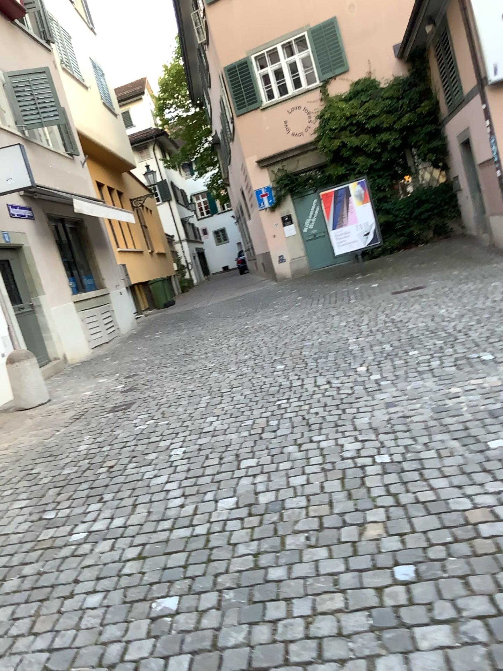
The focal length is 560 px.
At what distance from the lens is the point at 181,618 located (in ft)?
7.03

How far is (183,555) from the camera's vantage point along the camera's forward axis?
257cm

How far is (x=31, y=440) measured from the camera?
489 centimetres

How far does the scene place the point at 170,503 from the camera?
3.13 meters

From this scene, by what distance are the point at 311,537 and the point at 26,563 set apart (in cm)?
148

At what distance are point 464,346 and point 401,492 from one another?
2463 mm

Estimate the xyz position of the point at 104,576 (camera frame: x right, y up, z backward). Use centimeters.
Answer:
(-66, -113, -255)

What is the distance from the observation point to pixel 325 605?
2.02 m

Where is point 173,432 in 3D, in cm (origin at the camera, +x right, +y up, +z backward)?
(-60, -81, -434)

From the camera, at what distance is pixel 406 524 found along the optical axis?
2414mm

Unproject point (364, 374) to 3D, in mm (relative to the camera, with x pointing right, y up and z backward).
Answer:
(955, -391, -4684)

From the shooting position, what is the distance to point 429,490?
8.71 feet

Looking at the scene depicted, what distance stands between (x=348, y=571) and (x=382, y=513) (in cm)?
43

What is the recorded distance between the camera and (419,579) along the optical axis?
2.04 meters

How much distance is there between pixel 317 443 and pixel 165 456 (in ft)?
3.58

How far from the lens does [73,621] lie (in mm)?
2279

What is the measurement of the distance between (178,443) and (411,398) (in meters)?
1.70
